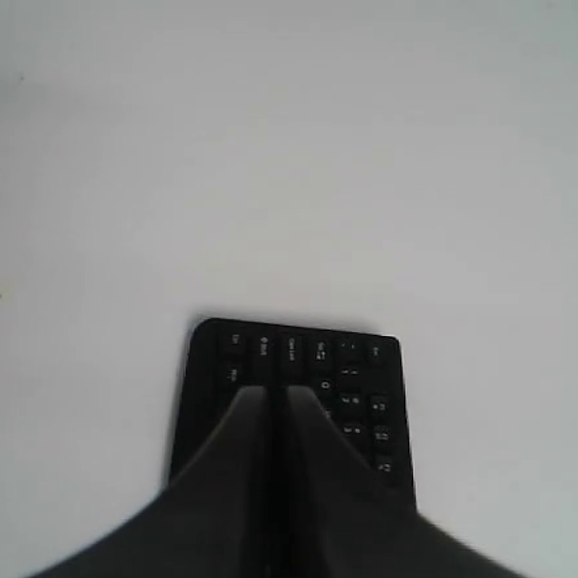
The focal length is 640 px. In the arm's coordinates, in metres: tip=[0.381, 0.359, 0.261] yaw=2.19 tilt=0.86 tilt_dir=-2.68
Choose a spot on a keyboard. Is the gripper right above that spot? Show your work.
Keyboard: pixel (353, 379)
Where the gripper would land: (166, 575)
Gap right in the image ~ 0.108 m
Gap up in the image ~ 0.116 m
Image right, in the arm's axes = (cos(yaw), sin(yaw)) = (cos(2.19), sin(2.19)) = (-0.580, 0.814)
Image up, in the arm's axes = (-sin(yaw), cos(yaw)) = (-0.814, -0.580)
Move = gap right * image right + gap up * image up = 0.108 * (-0.580, 0.814) + 0.116 * (-0.814, -0.580) = (-0.157, 0.021) m
New position = tip + move = (0.381, 0.359) + (-0.157, 0.021) = (0.224, 0.380) m
Distance to move = sqrt((-0.157)**2 + 0.021**2) = 0.158 m
Lined up (within 0.02 m)? 0.158 >= 0.02, so no
